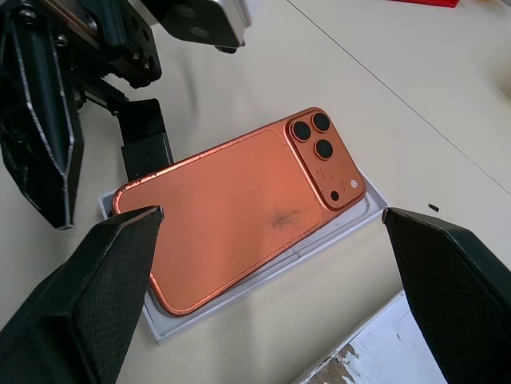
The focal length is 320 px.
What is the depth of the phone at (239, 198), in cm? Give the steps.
Actual size: about 8.0 cm
Edge pixels: (214, 148), (270, 259)
Apparent size = sqrt((270 - 214)^2 + (259 - 148)^2) = 124 px
Depth = focal length * actual size / apparent size = 320 * 8.0 / 124 = 20.6 cm
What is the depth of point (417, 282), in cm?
8.2
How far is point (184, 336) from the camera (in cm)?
17.9
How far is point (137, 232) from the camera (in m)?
0.082
